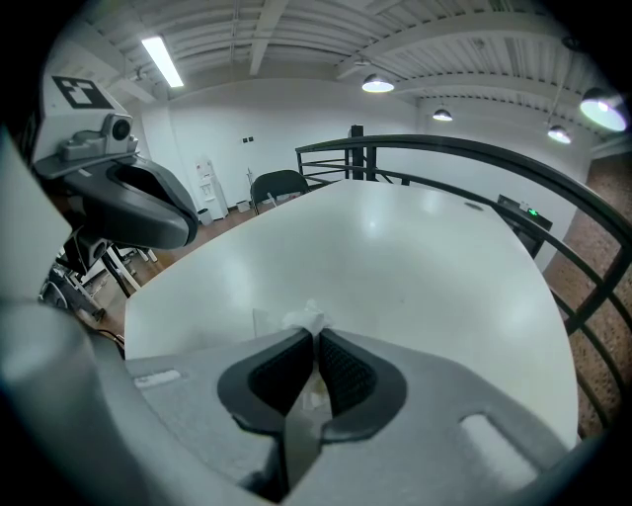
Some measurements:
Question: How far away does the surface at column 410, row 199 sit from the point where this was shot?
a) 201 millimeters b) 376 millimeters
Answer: b

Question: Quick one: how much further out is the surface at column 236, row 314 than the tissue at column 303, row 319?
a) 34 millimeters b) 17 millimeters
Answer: a

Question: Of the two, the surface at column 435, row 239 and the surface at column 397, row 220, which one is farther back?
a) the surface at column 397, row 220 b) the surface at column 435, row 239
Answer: a

